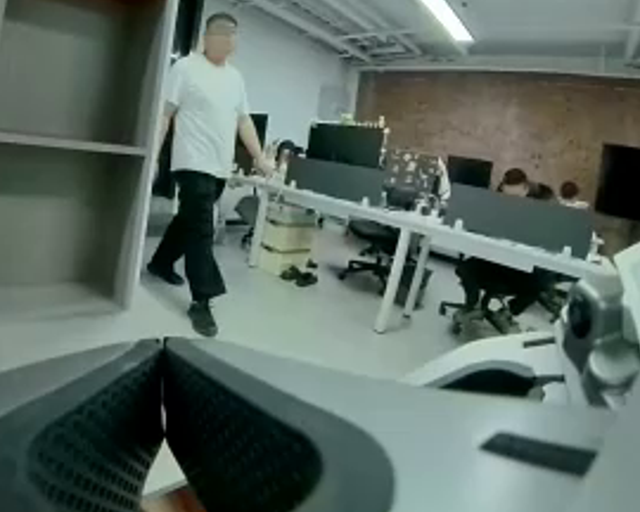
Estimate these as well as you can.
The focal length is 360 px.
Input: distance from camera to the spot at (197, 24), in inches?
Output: 121.0 in
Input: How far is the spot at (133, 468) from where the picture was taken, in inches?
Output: 3.4 in
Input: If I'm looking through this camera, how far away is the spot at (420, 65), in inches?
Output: 190.7 in
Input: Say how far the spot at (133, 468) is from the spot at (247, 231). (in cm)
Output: 401.5 cm
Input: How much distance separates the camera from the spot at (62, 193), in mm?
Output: 499 mm
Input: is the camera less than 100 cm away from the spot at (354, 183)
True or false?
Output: false
